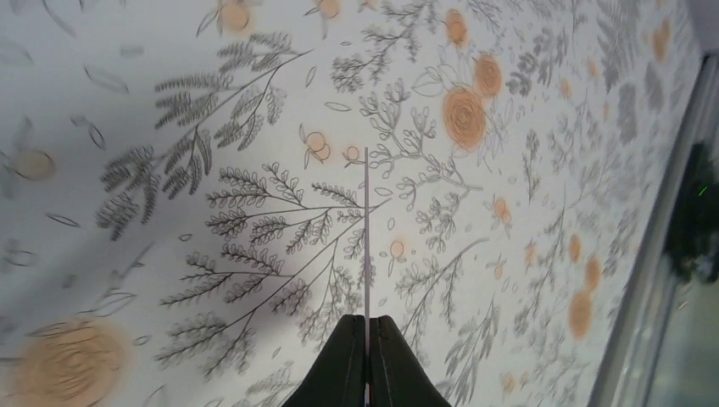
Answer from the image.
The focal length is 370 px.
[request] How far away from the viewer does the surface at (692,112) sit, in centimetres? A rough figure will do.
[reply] 51 centimetres or so.
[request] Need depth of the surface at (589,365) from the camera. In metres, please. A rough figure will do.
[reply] I'd estimate 0.31 metres.
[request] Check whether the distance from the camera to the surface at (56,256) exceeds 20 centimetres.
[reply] No
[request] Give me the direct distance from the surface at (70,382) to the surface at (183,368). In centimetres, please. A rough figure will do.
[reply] 3 centimetres or so.
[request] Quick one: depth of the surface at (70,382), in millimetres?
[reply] About 114 millimetres from the camera.
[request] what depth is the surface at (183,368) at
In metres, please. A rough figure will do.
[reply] Somewhere near 0.13 metres.
